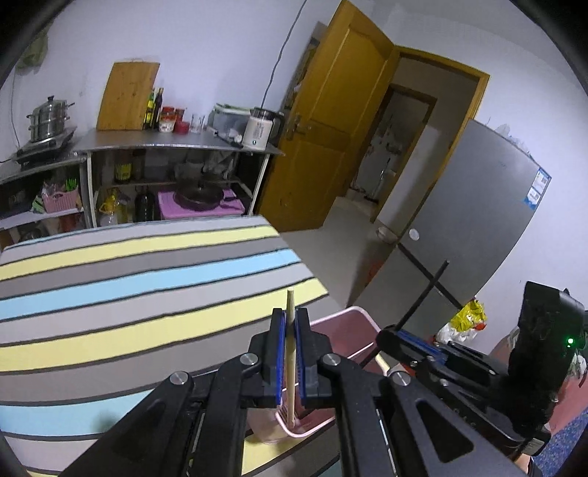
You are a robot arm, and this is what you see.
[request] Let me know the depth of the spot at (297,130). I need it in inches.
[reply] 52.2
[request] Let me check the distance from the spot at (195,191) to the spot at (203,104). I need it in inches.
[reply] 24.3
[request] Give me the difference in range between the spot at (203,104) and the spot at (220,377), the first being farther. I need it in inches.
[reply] 42.7
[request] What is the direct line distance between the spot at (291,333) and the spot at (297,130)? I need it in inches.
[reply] 58.7
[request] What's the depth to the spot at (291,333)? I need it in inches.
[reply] 4.5
